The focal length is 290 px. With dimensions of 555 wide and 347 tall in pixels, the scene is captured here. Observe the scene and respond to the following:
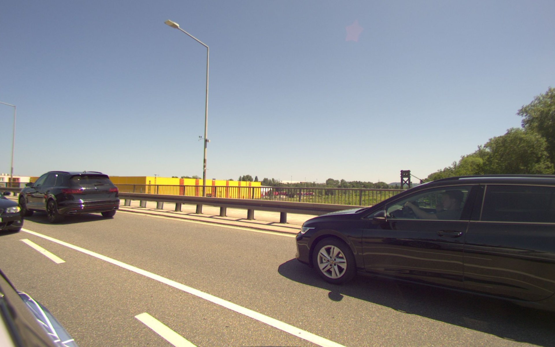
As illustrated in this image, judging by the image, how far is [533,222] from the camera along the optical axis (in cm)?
273

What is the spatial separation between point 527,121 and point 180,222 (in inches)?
3692

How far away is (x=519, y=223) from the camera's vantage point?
9.03 ft

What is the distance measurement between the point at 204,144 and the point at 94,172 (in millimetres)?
6073

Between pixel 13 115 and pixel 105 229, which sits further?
pixel 13 115

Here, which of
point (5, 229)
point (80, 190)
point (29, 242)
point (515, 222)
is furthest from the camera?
point (80, 190)

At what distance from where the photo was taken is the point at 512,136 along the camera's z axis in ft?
213

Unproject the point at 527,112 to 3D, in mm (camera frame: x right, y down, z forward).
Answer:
(63820, -14738, 72228)

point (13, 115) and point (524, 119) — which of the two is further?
point (524, 119)

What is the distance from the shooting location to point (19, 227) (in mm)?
7857

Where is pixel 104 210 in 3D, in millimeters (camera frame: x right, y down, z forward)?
(-5471, 1213, 9354)

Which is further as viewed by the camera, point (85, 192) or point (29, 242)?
point (85, 192)

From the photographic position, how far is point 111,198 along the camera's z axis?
9703 millimetres

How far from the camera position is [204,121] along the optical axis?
15.5 m

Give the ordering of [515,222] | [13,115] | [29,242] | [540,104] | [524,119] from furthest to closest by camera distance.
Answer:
[524,119] > [540,104] > [13,115] > [29,242] > [515,222]

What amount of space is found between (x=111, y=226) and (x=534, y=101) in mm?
94709

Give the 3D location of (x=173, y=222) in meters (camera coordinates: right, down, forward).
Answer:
(-3.31, 1.61, 9.52)

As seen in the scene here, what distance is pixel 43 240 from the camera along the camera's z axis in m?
6.77

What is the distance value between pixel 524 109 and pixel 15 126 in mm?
99359

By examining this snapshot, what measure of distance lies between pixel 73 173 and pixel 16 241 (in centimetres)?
316

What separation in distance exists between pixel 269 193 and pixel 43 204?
8.05 m

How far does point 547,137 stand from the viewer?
6561 cm

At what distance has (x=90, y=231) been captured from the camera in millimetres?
8074
